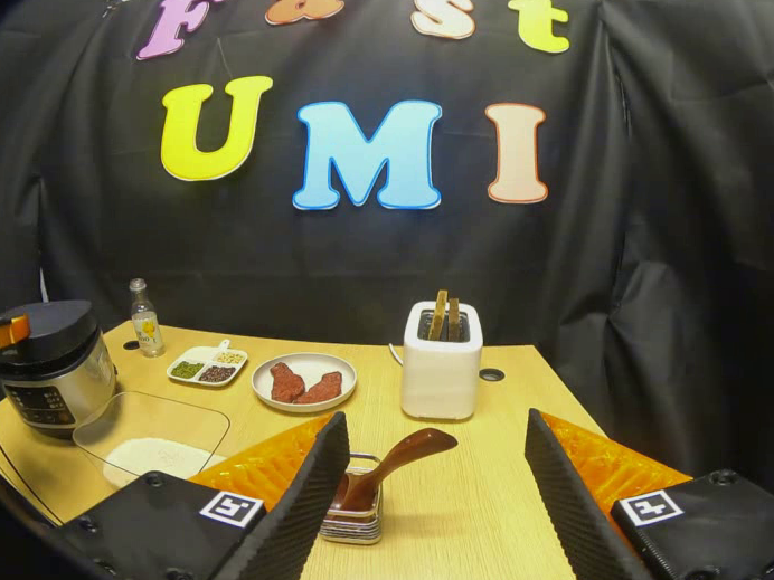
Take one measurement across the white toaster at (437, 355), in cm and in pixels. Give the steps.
Physical size ≈ 11.2 cm
Endpoints: (403, 352), (480, 359)
Size in pixels = √((480 − 403)² + (359 − 352)²) = 77 px
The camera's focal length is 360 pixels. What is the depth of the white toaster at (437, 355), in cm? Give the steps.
Distance = focal length × physical size ÷ size in pixels = 360 × 11.2 ÷ 77 = 52.4 cm
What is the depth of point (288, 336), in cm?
87.7
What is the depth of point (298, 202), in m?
0.816
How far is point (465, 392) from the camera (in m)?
0.512
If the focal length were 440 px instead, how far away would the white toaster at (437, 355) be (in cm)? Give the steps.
Distance = focal length × physical size ÷ size in pixels = 440 × 11.2 ÷ 77 = 64.0 cm
